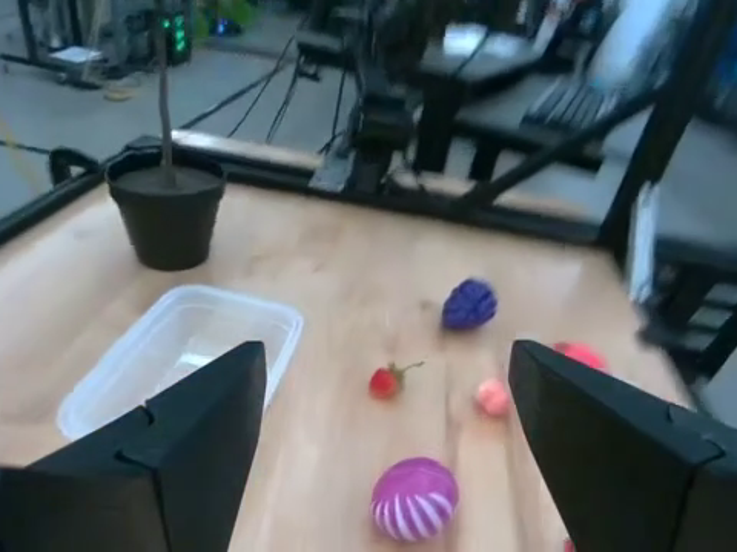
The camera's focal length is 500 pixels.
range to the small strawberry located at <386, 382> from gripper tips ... 32 centimeters.
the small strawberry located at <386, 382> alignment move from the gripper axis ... 2 centimeters right, 17 centimeters down.
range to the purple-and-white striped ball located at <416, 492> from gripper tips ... 22 centimeters.
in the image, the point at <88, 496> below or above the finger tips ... Below.
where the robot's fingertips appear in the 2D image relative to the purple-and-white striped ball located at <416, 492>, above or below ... Above.
